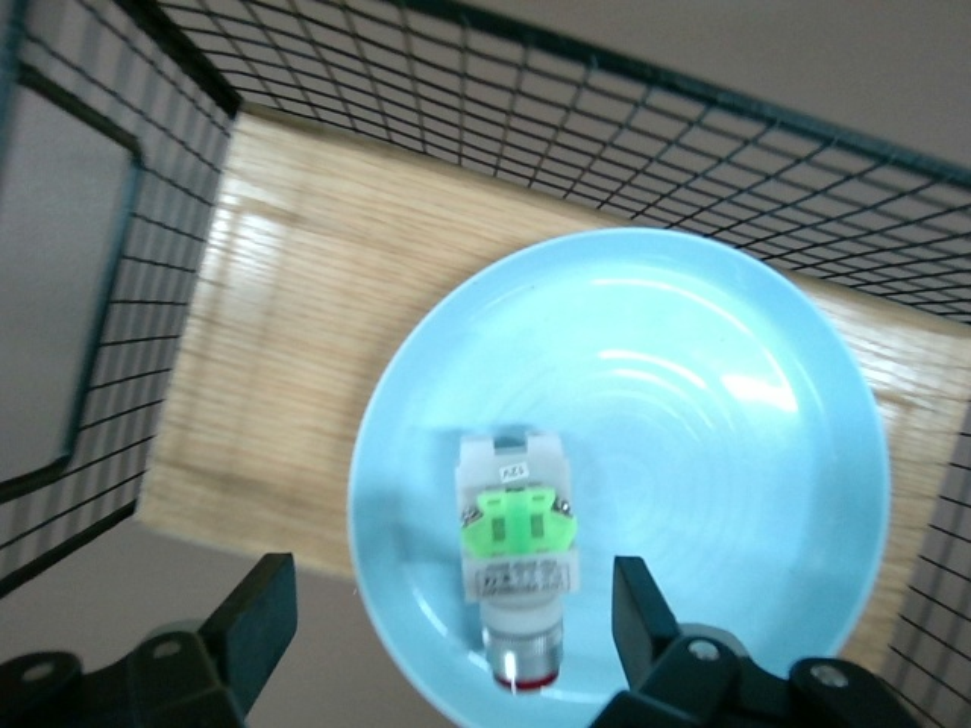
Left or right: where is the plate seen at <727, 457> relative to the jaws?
right
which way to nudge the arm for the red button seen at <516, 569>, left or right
right
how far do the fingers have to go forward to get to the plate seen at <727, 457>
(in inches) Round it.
approximately 2 in
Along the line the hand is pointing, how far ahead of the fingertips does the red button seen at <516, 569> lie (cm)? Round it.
approximately 2 cm
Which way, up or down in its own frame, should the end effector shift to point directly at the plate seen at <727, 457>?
up
